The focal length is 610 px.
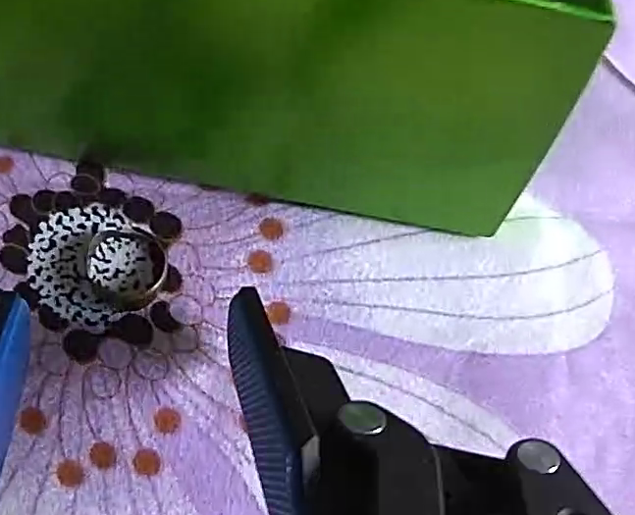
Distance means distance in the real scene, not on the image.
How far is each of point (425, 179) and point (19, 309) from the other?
0.297ft

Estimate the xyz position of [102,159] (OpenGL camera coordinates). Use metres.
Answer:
(-0.056, 0.025, -0.149)

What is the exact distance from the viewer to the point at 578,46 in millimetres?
96

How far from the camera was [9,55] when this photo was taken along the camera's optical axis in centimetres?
11.6

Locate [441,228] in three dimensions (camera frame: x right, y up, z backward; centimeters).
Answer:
(3.2, 0.7, -15.4)

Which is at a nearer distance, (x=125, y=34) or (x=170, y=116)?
(x=125, y=34)

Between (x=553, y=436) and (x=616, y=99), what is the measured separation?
0.116m

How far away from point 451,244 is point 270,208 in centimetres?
4.8

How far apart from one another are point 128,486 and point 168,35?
0.308 feet

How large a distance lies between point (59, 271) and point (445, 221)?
0.097 meters

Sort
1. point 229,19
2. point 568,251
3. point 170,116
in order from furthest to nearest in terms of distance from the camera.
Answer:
point 568,251, point 170,116, point 229,19

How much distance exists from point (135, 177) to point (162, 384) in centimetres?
5.7

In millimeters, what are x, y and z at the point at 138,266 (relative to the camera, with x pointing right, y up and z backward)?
(-43, -2, -142)

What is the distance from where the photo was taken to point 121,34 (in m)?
0.107

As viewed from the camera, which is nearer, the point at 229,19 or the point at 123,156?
the point at 229,19

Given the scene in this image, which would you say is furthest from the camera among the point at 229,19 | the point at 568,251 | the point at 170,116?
the point at 568,251

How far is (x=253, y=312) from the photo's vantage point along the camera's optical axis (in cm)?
11.2

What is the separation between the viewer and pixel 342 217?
154mm

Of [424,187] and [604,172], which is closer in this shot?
[424,187]

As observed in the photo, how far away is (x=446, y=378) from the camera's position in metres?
0.139

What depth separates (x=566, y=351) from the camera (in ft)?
0.477

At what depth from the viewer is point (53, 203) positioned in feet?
0.477

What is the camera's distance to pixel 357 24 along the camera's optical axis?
0.099 metres
